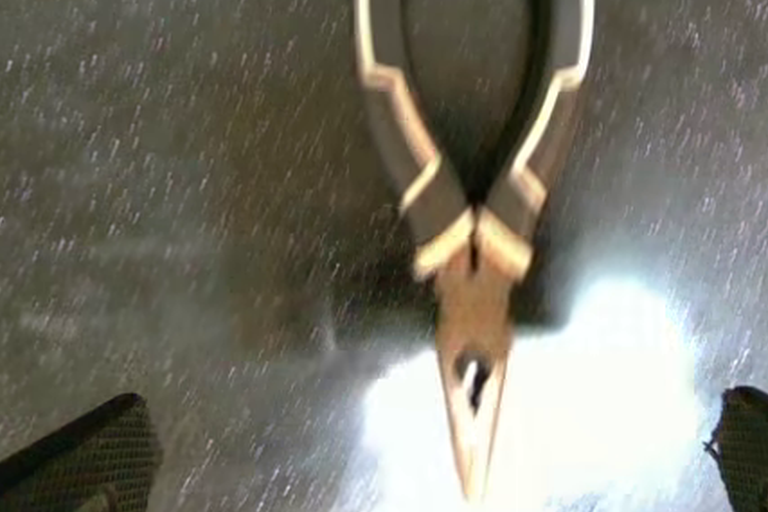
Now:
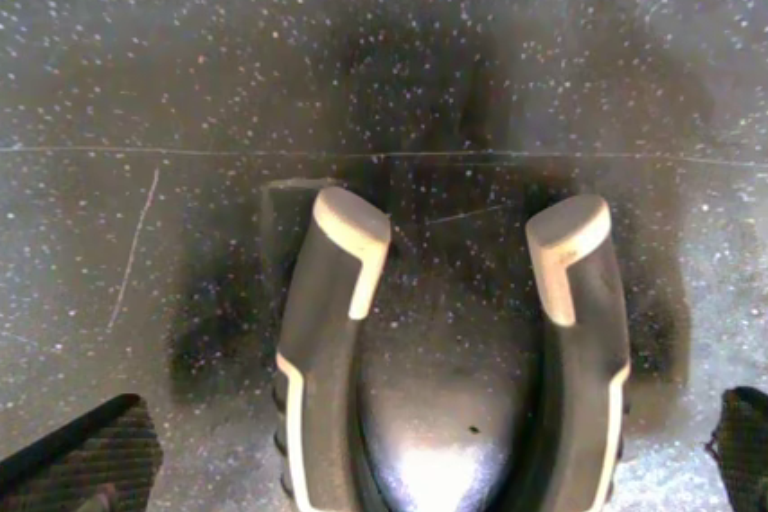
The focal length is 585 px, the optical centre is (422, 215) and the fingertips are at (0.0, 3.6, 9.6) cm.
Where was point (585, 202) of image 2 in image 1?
out of view
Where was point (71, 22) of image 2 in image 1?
out of view
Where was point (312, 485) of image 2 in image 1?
[376, 41]
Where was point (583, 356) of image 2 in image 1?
out of view
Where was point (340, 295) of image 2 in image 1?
out of view
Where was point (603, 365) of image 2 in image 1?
out of view
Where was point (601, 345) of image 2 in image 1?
out of view
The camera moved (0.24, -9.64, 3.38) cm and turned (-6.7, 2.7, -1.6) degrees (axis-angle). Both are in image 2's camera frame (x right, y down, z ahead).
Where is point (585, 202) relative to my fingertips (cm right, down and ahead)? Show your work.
Match in image 1: out of view, so can't triangulate
Estimated depth ~ 9.0 cm
Right of the camera = (x - centre x) * depth / focal length = (585 - 422) * 9.0 / 585 = 2.5 cm
Down from the camera = (y - centre y) * depth / focal length = (202 - 215) * 9.0 / 585 = -0.2 cm
From the fingertips = (right, down, depth) - fingertips = (2.5, -0.2, 9.0) - (0.0, 3.6, 9.6) = (2.5, -3.8, -0.6) cm
Between the fingers? no
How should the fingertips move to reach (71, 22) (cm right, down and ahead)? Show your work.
Match in image 1: out of view, so can't triangulate
Estimated depth ~ 8.8 cm
Right of the camera = (x - centre x) * depth / focal length = (71 - 422) * 8.8 / 585 = -5.3 cm
Down from the camera = (y - centre y) * depth / focal length = (22 - 215) * 8.8 / 585 = -2.9 cm
From the fingertips = (right, down, depth) - fingertips = (-5.3, -2.9, 8.8) - (0.0, 3.6, 9.6) = (-5.3, -6.5, -0.8) cm
Between the fingers? no
